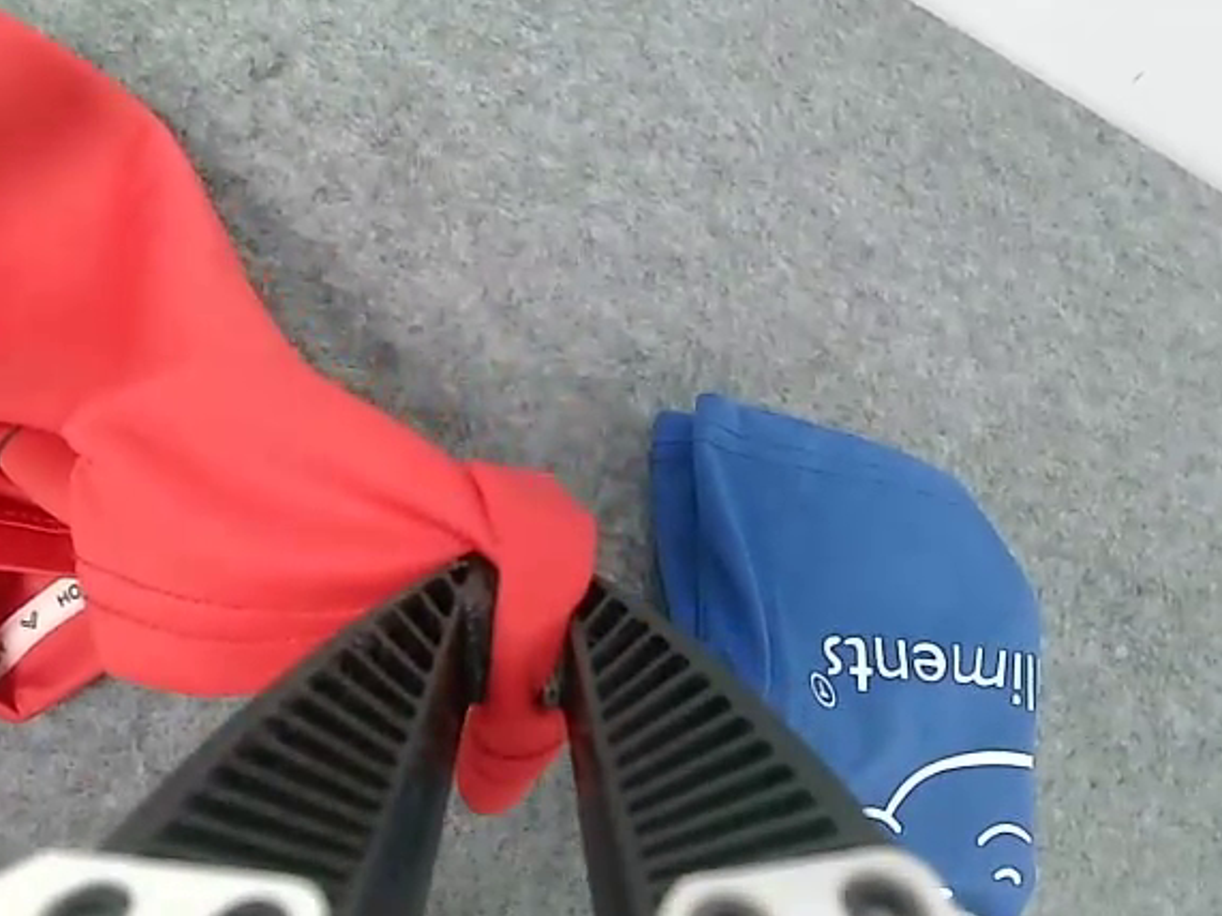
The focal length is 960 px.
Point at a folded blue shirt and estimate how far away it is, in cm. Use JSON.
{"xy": [861, 591], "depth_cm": 34.4}
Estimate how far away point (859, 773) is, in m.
0.32
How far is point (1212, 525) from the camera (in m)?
0.46
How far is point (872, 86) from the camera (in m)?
0.45
